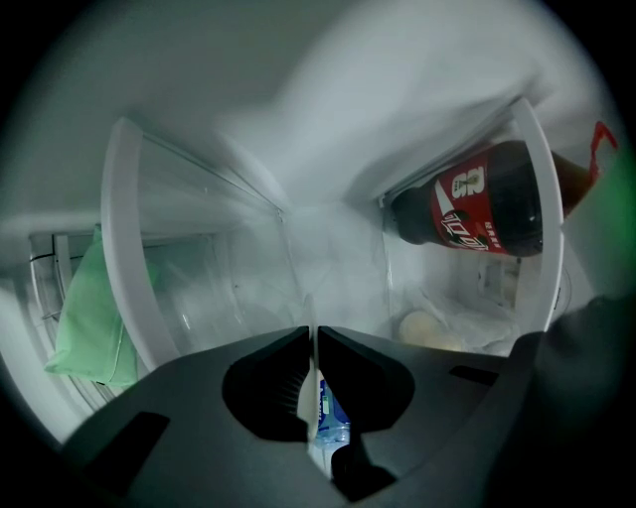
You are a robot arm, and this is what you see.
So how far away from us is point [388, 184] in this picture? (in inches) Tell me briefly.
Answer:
Point [388, 184] appears at a camera distance of 7.8in.
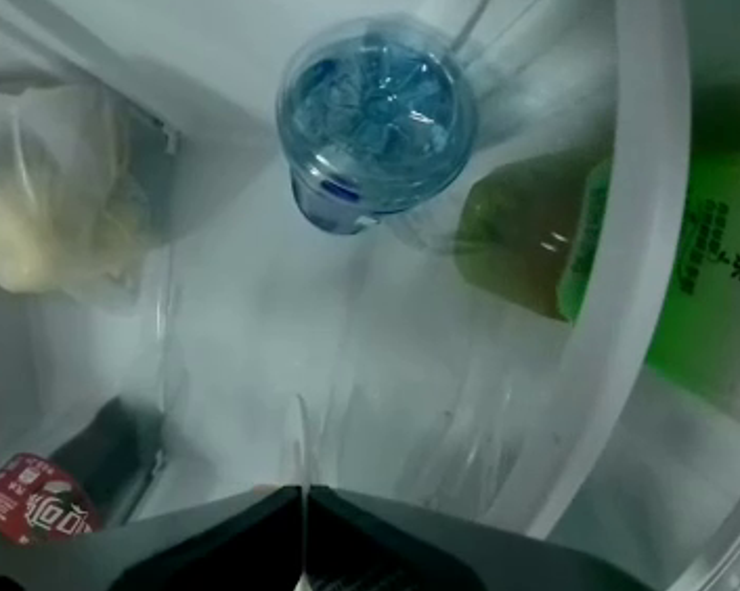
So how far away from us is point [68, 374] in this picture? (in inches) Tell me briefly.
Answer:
Point [68, 374] appears at a camera distance of 10.8in.
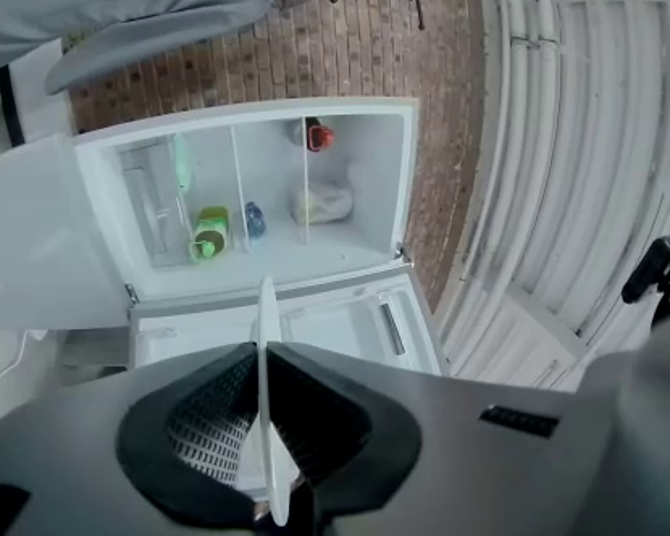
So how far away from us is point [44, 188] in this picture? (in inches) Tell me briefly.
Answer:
Point [44, 188] appears at a camera distance of 9.3in.
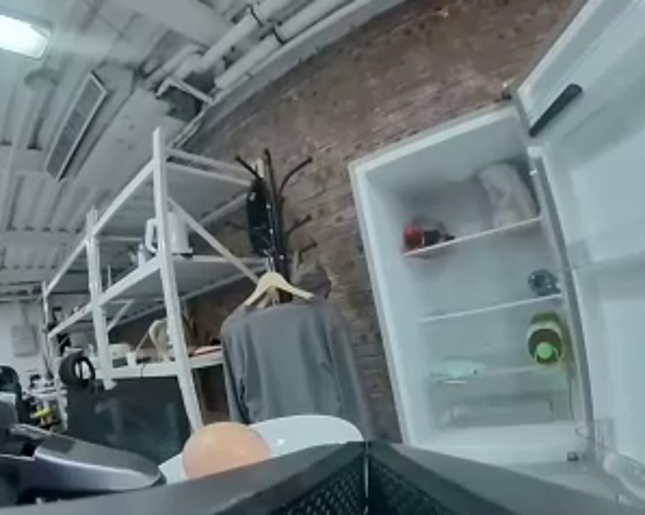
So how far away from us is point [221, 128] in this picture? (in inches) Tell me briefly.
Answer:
Point [221, 128] appears at a camera distance of 87.9in.
